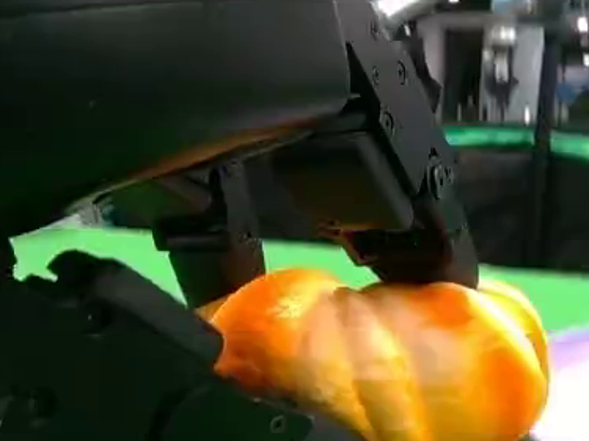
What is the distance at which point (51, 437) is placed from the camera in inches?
3.25

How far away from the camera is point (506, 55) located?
1.590 meters

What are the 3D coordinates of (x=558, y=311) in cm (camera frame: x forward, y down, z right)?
(41.1, 6.3, 18.4)

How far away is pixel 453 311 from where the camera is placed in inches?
5.29

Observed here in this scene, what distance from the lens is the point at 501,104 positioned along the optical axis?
1629 mm

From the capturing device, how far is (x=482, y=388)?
5.02 inches

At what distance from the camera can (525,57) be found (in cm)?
152.1

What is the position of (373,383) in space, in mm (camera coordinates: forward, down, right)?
(123, 33, 16)

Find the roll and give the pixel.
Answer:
(387, 375)

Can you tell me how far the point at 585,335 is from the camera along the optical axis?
0.271 m

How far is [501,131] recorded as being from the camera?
1034 millimetres
